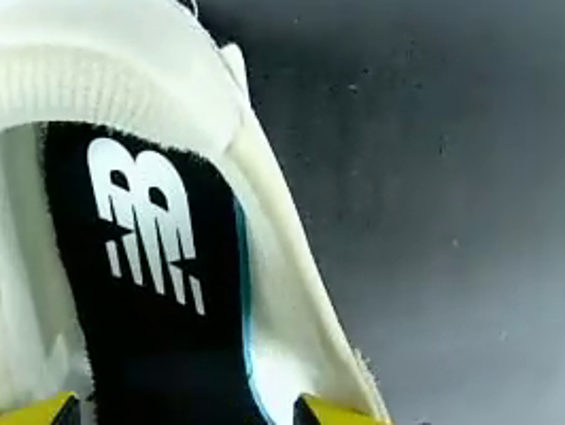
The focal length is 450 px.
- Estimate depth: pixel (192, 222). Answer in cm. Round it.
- 12 centimeters.
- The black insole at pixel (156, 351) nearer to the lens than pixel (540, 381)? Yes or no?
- Yes.
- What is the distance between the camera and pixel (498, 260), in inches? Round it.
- 9 inches.
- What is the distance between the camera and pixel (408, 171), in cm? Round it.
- 19 centimeters.
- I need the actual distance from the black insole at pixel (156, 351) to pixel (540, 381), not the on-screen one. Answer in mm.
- 271 millimeters.
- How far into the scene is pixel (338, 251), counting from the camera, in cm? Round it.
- 19 centimeters.
